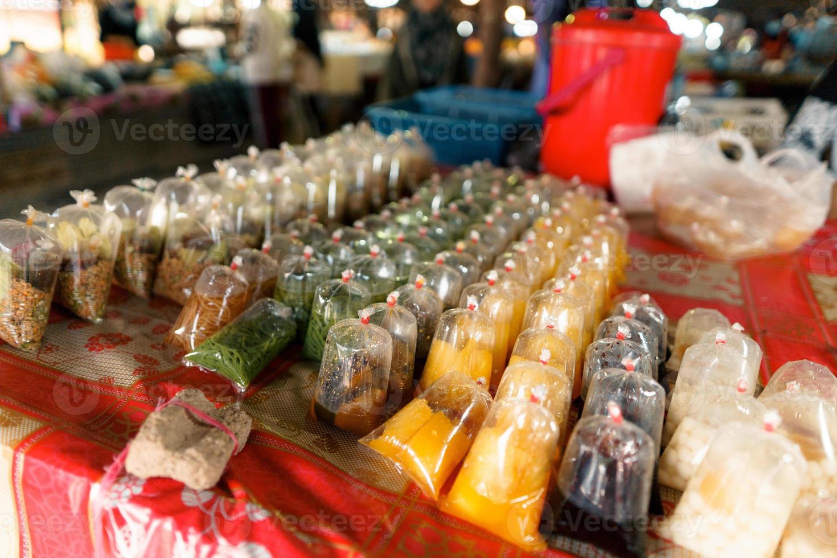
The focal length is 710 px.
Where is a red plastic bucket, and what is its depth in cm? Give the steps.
Pixel: (603, 86)
Edges: (556, 173), (644, 11)
Apparent size = sqrt((644 - 556)^2 + (173 - 11)^2) = 184 px
Physical size: about 37.9 cm
Distance from the camera = focal length * physical size / apparent size = 710 * 37.9 / 184 = 146.2 cm
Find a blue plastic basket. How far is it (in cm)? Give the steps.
Pixel: (461, 127)
Edges: (366, 115), (537, 124)
Apparent size = sqrt((537 - 366)^2 + (124 - 115)^2) = 171 px
Physical size: about 39.4 cm
Distance from the camera = focal length * physical size / apparent size = 710 * 39.4 / 171 = 163.6 cm
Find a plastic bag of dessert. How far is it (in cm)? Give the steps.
Pixel: (742, 199)
Edges: (655, 201), (830, 197)
Apparent size = sqrt((830 - 655)^2 + (201 - 197)^2) = 175 px
Physical size: about 30.8 cm
Distance from the camera = focal length * physical size / apparent size = 710 * 30.8 / 175 = 125.0 cm
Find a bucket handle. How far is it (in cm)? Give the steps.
Pixel: (580, 83)
Edges: (540, 113), (623, 49)
Apparent size = sqrt((623 - 540)^2 + (113 - 49)^2) = 105 px
Physical size: about 21.3 cm
Distance from the camera = focal length * physical size / apparent size = 710 * 21.3 / 105 = 144.0 cm
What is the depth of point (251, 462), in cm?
76.0
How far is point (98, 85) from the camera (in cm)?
223.7
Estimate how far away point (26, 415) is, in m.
0.79
